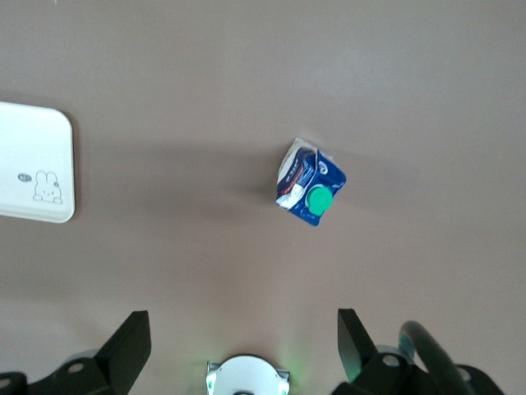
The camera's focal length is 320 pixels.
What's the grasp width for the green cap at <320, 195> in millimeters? 31 millimeters
